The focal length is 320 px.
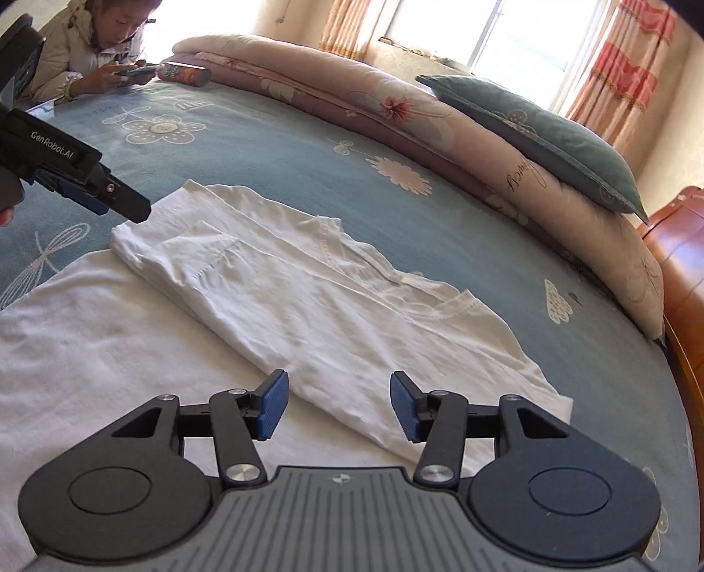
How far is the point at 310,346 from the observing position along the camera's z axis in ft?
0.80

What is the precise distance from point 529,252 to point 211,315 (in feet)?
2.00

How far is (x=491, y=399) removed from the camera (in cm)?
25.8

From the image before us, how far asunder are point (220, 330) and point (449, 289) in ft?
0.80

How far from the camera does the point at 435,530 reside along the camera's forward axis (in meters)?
0.04

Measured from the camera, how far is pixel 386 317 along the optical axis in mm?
296

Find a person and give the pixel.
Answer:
[97, 39]

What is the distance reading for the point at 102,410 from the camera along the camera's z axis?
0.16 meters

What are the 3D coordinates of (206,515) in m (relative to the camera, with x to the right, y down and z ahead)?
(-0.023, 0.037, 0.044)

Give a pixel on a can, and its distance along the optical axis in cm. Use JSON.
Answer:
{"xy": [185, 73], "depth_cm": 74.4}

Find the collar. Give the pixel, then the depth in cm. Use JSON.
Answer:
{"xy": [457, 305], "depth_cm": 33.9}

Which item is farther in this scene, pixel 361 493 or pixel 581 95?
pixel 581 95

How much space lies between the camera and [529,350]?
13.57 inches

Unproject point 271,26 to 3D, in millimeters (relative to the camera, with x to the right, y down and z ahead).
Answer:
(-509, -2020, 1730)

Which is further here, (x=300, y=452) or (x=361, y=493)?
(x=300, y=452)

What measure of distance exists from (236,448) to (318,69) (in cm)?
96.0

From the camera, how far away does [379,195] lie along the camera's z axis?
512 millimetres

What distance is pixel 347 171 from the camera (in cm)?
53.7

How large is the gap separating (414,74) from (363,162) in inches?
76.55

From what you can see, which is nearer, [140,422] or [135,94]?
[140,422]
